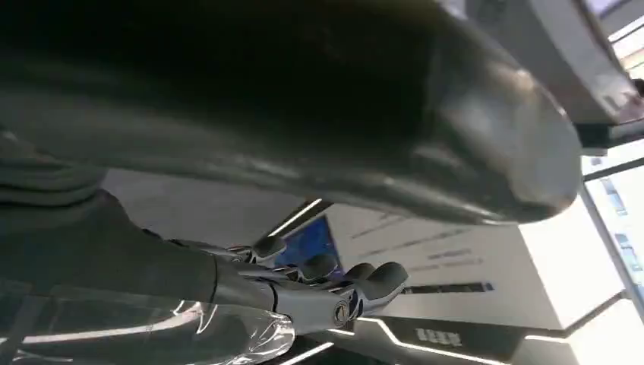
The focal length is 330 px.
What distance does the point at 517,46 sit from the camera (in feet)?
3.056

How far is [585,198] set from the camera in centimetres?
267.3

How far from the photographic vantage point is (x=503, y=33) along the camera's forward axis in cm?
96.5
